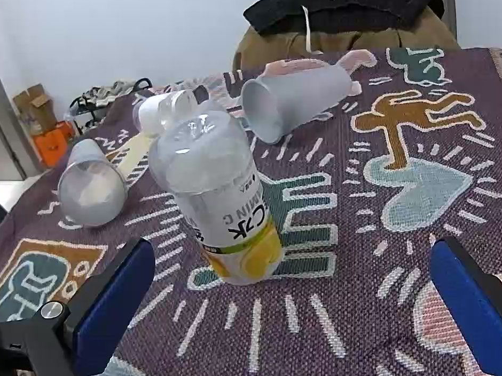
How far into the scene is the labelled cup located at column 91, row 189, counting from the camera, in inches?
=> 13.0 in.
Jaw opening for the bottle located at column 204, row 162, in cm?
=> Best guess: 5.6 cm.
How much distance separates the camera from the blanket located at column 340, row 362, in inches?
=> About 6.9 in.
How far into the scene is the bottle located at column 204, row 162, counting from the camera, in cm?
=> Around 18.9 cm.
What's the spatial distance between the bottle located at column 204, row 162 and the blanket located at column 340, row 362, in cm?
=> roughly 15.3 cm
